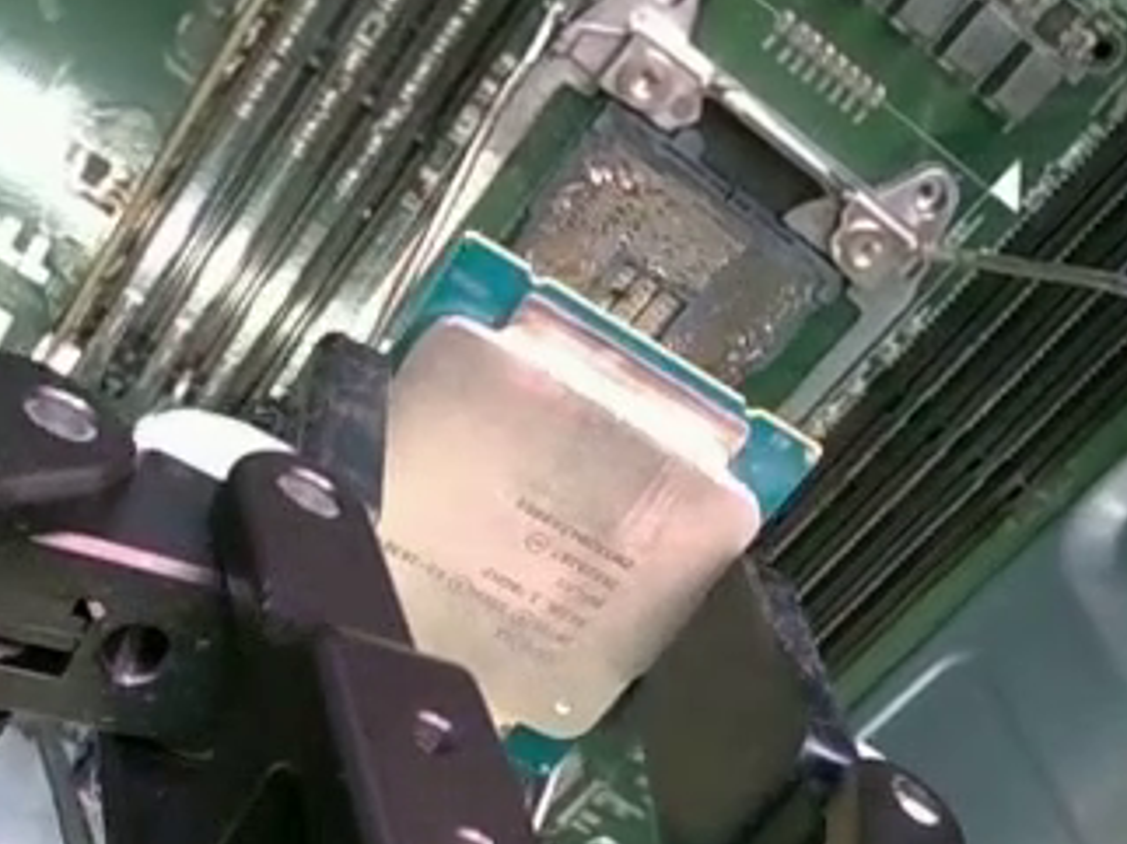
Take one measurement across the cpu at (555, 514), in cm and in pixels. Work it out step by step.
Actual size ≈ 4.1 cm
Edge pixels: (389, 403), (694, 607)
Apparent size = √((694 - 389)² + (607 - 403)²) = 367 px
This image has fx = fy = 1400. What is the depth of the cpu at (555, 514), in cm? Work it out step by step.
Depth = focal length × actual size / apparent size = 1400 × 4.1 / 367 = 15.6 cm
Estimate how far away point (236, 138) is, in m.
0.23
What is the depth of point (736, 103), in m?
0.22
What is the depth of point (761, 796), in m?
0.13
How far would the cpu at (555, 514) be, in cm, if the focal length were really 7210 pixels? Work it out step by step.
Depth = focal length × actual size / apparent size = 7210 × 4.1 / 367 = 80.5 cm
